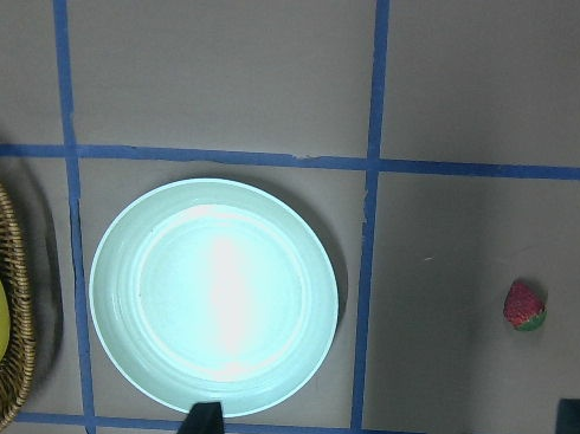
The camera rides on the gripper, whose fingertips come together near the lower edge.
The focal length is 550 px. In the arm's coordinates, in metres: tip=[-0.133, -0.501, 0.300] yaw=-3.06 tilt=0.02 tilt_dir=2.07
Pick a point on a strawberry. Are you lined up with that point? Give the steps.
Strawberry: at (524, 312)
Spot straight below the gripper: (368, 247)
Gap right in the image ≈ 0.121 m
Gap up in the image ≈ -0.050 m
Image right, in the arm's axes = (cos(yaw), sin(yaw)) = (cos(-3.06), sin(-3.06)) = (-0.997, -0.082)
Image up, in the arm's axes = (-sin(yaw), cos(yaw)) = (0.082, -0.997)
Move = gap right × image right + gap up × image up = 0.121 × (-0.997, -0.082) + (-0.050) × (0.082, -0.997) = (-0.125, 0.040) m
New position = tip + move = (-0.133, -0.501) + (-0.125, 0.040) = (-0.258, -0.461) m
Distance to move = √((-0.125)² + 0.040²) = 0.131 m
Lined up (within 0.02 m)? 0.131 ≥ 0.02, so no
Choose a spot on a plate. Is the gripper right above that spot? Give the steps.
Plate: at (214, 284)
Spot straight below the gripper: (368, 247)
Gap right in the image ≈ -0.128 m
Gap up in the image ≈ -0.028 m
Image right, in the arm's axes = (cos(yaw), sin(yaw)) = (cos(-3.06), sin(-3.06)) = (-0.997, -0.082)
Image up, in the arm's axes = (-sin(yaw), cos(yaw)) = (0.082, -0.997)
Move = gap right × image right + gap up × image up = -0.128 × (-0.997, -0.082) + (-0.028) × (0.082, -0.997) = (0.125, 0.038) m
New position = tip + move = (-0.133, -0.501) + (0.125, 0.038) = (-0.008, -0.463) m
Distance to move = √(0.125² + 0.038²) = 0.131 m
Lined up (within 0.02 m)? 0.131 ≥ 0.02, so no
